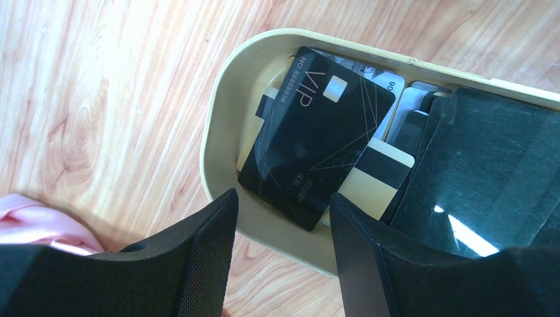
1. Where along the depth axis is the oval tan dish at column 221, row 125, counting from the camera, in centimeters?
About 15.7 cm from the camera.
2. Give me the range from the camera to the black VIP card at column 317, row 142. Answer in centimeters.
14.6 cm.
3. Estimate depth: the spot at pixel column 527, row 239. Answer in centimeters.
The depth is 11.6 cm.
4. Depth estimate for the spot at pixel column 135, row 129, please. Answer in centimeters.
That's 21.2 cm.
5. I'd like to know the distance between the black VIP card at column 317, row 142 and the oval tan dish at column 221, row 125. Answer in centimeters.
Approximately 5.3 cm.
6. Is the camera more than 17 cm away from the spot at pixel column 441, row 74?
no
